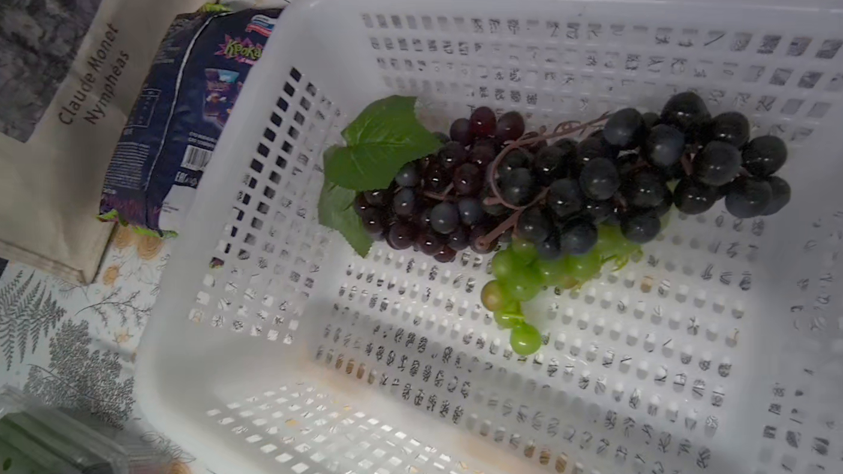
[request] How wide is the green leaf at pixel (385,137), for grasping purposes? Roughly is fine.
[reply] Side to side, the width of the green leaf at pixel (385,137) is about 3 inches.
[request] In three-dimensional space, how far apart are the container at pixel (745,412) and the green leaf at pixel (385,137)? Roughly is fine.
[reply] The Euclidean distance from the container at pixel (745,412) to the green leaf at pixel (385,137) measures 10 inches.
[request] For my depth test, please say which of the dark blue snack packet at pixel (213,45) and the container at pixel (745,412) is the farther object.
[reply] Of the dark blue snack packet at pixel (213,45) and the container at pixel (745,412), the more distant from the viewpoint is the dark blue snack packet.
